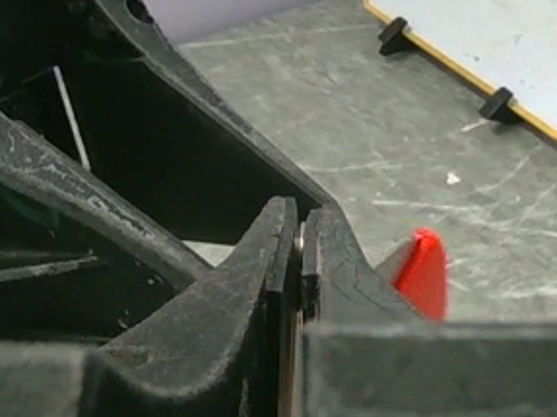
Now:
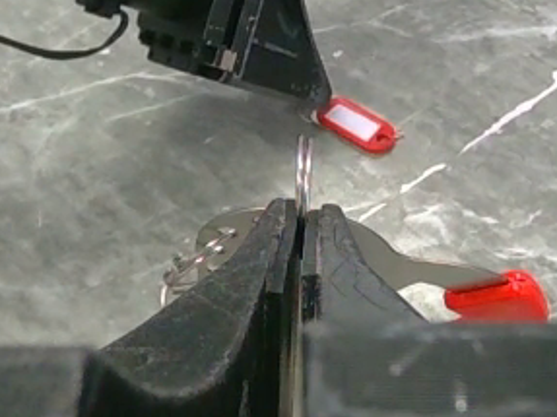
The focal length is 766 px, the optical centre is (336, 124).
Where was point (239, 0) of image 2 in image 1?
hidden
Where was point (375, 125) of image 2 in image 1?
hidden
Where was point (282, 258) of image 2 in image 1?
on the gripper
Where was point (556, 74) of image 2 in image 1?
out of view
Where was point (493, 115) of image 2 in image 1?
hidden
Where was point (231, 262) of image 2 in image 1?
on the gripper
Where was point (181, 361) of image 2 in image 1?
on the gripper
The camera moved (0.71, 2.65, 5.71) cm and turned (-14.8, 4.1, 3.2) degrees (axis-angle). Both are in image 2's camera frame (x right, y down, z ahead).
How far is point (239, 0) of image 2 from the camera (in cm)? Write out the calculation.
In image 1: hidden, so can't triangulate
Depth ≈ 35.9 cm
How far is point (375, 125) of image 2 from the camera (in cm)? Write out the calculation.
In image 1: hidden, so can't triangulate
Depth ≈ 42.2 cm
